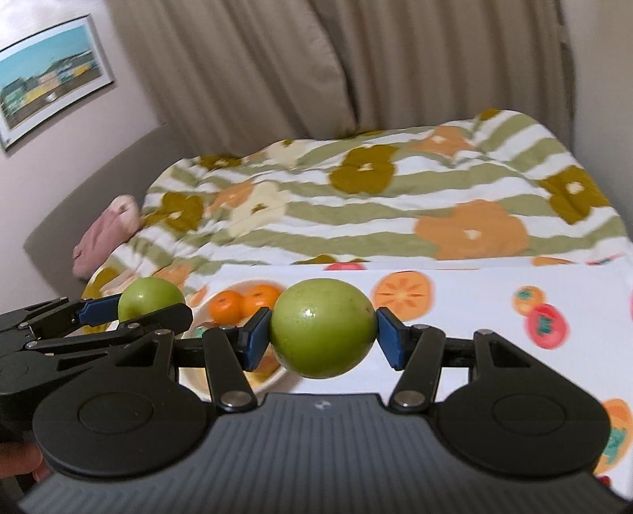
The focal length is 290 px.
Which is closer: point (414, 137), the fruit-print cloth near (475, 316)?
the fruit-print cloth near (475, 316)
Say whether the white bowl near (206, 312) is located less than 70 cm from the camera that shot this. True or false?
true
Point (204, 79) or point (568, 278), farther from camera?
point (204, 79)
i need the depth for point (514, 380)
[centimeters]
5.3 cm
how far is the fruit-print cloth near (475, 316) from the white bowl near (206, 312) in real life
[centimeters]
37.9 cm
